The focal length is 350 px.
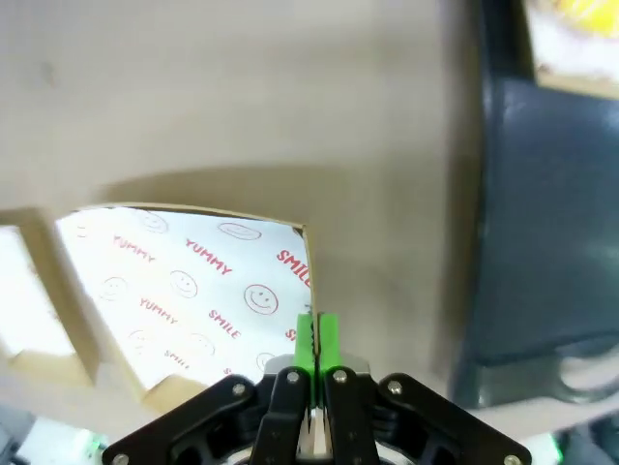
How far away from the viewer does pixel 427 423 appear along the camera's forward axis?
8.4 centimetres

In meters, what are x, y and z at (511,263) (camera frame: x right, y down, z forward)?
(0.117, 0.014, 0.181)

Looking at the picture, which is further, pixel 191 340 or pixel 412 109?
pixel 191 340

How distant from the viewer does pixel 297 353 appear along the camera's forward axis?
122 millimetres

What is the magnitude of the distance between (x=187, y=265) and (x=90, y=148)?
96 millimetres

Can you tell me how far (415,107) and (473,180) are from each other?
0.049 m

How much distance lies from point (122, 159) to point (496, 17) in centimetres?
20.9

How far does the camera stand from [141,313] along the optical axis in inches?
7.60

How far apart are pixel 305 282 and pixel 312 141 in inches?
2.67

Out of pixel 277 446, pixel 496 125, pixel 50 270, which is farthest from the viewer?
pixel 50 270

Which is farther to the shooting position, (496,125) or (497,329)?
(497,329)

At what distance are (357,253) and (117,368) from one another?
8.88 inches

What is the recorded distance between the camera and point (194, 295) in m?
0.173

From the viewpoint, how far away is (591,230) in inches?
6.60

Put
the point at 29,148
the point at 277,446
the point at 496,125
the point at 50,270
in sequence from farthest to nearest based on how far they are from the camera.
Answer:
the point at 50,270 > the point at 29,148 > the point at 496,125 > the point at 277,446

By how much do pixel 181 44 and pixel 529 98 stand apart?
175 millimetres

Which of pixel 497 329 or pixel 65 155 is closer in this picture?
pixel 65 155

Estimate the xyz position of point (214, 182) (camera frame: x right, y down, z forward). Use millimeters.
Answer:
(-51, -31, 179)

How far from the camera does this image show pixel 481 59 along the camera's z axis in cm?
14.0

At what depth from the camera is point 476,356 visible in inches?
8.28

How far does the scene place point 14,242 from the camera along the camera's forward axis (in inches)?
8.19

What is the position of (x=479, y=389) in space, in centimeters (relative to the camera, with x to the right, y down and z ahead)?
(11.7, 10.3, 20.8)

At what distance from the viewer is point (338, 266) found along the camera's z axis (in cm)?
19.5
